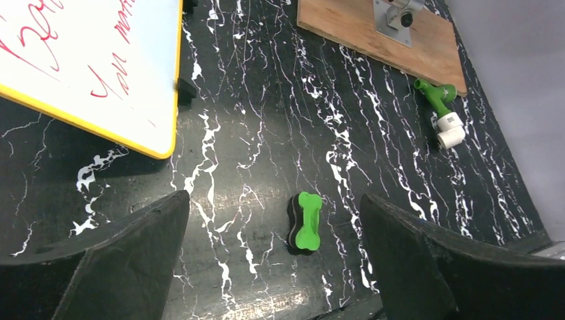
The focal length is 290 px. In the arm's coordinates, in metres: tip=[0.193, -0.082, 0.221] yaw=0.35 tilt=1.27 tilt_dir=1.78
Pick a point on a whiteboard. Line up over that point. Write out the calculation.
Whiteboard: at (90, 51)
Going straight down, the gripper lands at: (194, 237)
Gap right in the picture ≈ -0.120 m
Gap up in the picture ≈ 0.137 m
Picture right, in the arm's axes = (cos(yaw), sin(yaw)) = (cos(0.35), sin(0.35)) = (0.939, 0.343)
Picture up, in the arm's axes = (-sin(yaw), cos(yaw)) = (-0.343, 0.939)
Move = gap right × picture right + gap up × picture up = -0.120 × (0.939, 0.343) + 0.137 × (-0.343, 0.939) = (-0.160, 0.087) m
Target = tip + move = (0.193, -0.082) + (-0.160, 0.087) = (0.033, 0.005) m
Length of the move = √((-0.160)² + 0.087²) = 0.182 m
Lined up before the move (within 0.02 m)? 0.182 ≥ 0.02, so no
